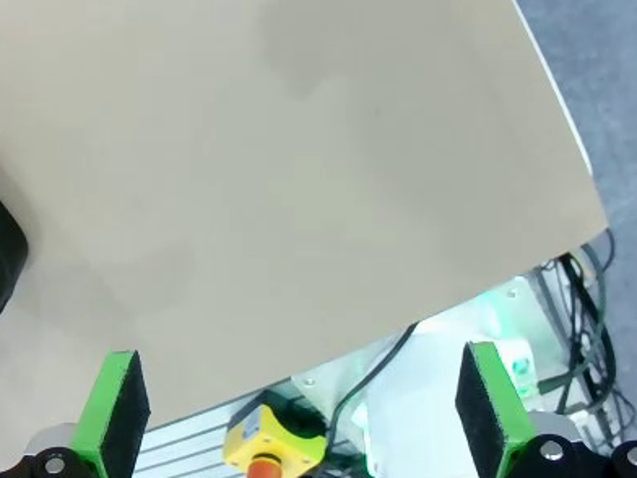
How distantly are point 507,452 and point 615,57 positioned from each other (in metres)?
1.25

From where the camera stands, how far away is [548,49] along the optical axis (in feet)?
3.66

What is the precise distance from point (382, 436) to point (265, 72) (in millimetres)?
366

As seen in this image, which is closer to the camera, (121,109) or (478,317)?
(121,109)

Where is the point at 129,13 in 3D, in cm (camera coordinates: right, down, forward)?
(-8.6, -10.2, 24.6)

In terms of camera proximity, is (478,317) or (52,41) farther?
(478,317)

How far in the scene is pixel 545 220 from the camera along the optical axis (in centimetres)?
30.7

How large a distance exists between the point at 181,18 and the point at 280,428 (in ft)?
1.40

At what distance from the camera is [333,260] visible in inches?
12.78

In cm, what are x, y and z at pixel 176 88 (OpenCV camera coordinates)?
(-6.7, -7.1, 26.8)

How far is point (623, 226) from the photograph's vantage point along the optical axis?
53.15 inches

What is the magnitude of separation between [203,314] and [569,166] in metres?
0.23

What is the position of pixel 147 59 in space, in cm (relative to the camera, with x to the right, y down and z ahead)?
(-8.0, -8.3, 25.9)

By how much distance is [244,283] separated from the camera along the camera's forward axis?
0.34 m

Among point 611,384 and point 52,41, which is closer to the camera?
point 52,41

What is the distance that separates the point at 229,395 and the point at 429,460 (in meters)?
0.17

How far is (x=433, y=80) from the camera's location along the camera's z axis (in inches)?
10.35

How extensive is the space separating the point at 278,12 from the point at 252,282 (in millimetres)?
154

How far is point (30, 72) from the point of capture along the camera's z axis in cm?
26.2

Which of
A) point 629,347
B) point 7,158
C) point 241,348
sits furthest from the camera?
point 629,347

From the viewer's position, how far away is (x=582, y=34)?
1.09m

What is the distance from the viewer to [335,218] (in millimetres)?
308

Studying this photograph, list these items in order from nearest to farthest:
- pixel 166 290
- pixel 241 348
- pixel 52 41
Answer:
1. pixel 52 41
2. pixel 166 290
3. pixel 241 348
